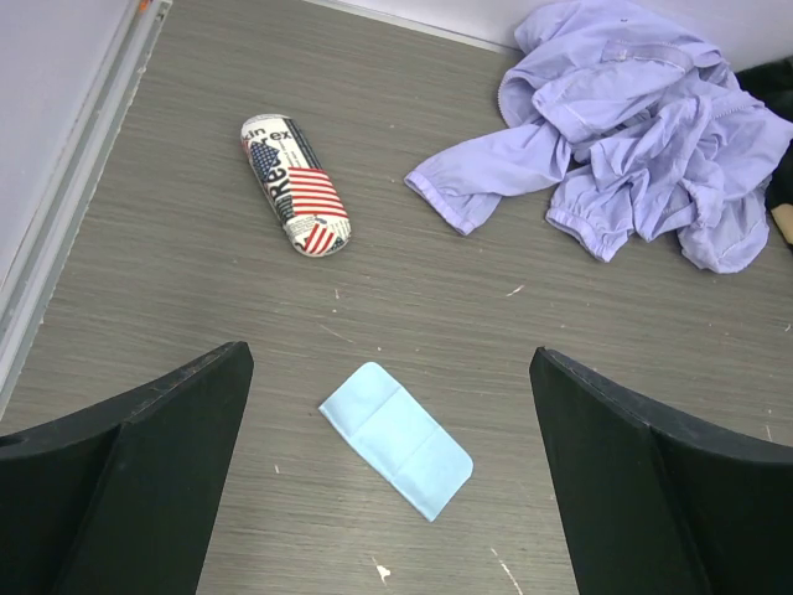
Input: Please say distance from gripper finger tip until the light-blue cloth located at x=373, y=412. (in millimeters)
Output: 299 mm.
